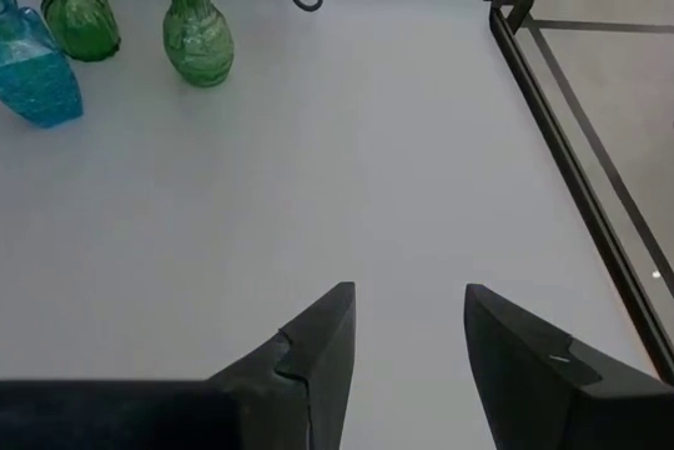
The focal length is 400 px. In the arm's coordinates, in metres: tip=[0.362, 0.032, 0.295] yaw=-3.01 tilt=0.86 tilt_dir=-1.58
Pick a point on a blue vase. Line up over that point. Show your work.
Blue vase: pixel (21, 68)
Spot straight below the gripper: (334, 397)
Error right in the image ≈ -0.297 m
Error up in the image ≈ 0.256 m
Image right, in the arm's axes = (cos(yaw), sin(yaw)) = (cos(-3.01), sin(-3.01)) = (-0.991, -0.131)
Image up, in the arm's axes = (-sin(yaw), cos(yaw)) = (0.131, -0.991)
Move = error right * image right + error up * image up = -0.297 * (-0.991, -0.131) + 0.256 * (0.131, -0.991) = (0.328, -0.215) m
Target = tip + move = (0.362, 0.032) + (0.328, -0.215) = (0.690, -0.183) m
Distance to move = sqrt(0.328^2 + (-0.215)^2) = 0.392 m
Lined up already (within 0.02 m)? 0.392 >= 0.02, so no
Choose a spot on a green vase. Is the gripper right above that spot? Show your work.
Green vase: pixel (196, 35)
Spot straight below the gripper: (334, 397)
Error right in the image ≈ -0.172 m
Error up in the image ≈ 0.349 m
Image right, in the arm's axes = (cos(yaw), sin(yaw)) = (cos(-3.01), sin(-3.01)) = (-0.991, -0.131)
Image up, in the arm's axes = (-sin(yaw), cos(yaw)) = (0.131, -0.991)
Move = error right * image right + error up * image up = -0.172 * (-0.991, -0.131) + 0.349 * (0.131, -0.991) = (0.216, -0.323) m
Target = tip + move = (0.362, 0.032) + (0.216, -0.323) = (0.578, -0.291) m
Distance to move = sqrt(0.216^2 + (-0.323)^2) = 0.389 m
Lined up (within 0.02 m)? 0.389 >= 0.02, so no
